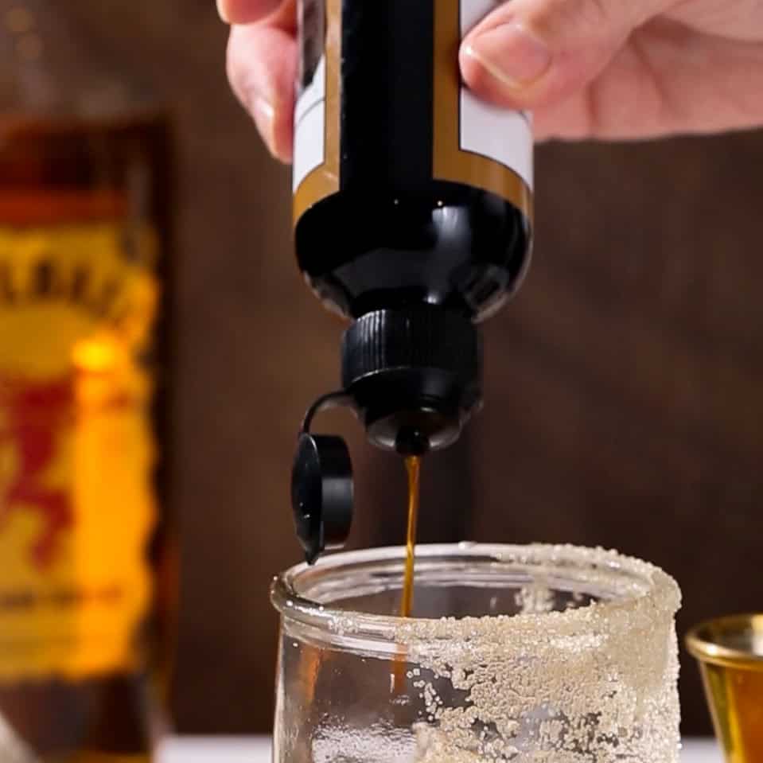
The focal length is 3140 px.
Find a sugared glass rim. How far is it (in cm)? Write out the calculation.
Pixel: (475, 566)
Endpoints: (272, 601), (679, 590)
Apparent size = sqrt((679 - 272)^2 + (601 - 590)^2) = 407 px
Actual size ≈ 7.3 cm
Depth = focal length * actual size / apparent size = 3140 * 7.3 / 407 = 56.3 cm
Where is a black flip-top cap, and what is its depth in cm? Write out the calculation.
Pixel: (413, 375)
Endpoints: (407, 309), (418, 454)
Apparent size = sqrt((418 - 407)^2 + (454 - 309)^2) = 145 px
Actual size ≈ 2.6 cm
Depth = focal length * actual size / apparent size = 3140 * 2.6 / 145 = 56.3 cm
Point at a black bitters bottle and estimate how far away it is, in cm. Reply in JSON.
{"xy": [406, 157], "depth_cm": 55.7}
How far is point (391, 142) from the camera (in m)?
0.557
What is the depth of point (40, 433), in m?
0.856
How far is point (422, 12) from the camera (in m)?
0.565
